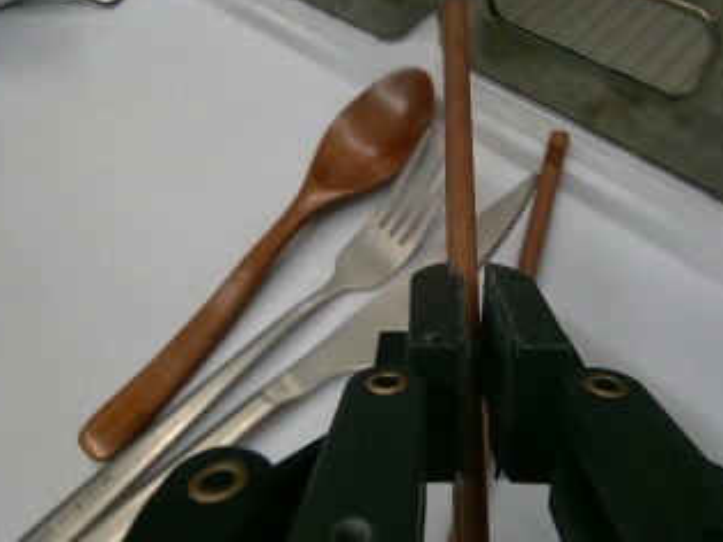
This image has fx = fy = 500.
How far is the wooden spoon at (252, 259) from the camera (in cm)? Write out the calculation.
True size ≈ 17.7 cm
Edges: (79, 435), (430, 81)
Size in the image = √((430 - 79)² + (435 - 81)²) = 499 px
Distance = focal length · true size / size in the image = 500 · 17.7 / 499 = 17.7 cm
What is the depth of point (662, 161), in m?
0.18
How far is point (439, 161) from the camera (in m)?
0.20
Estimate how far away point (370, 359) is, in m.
0.16
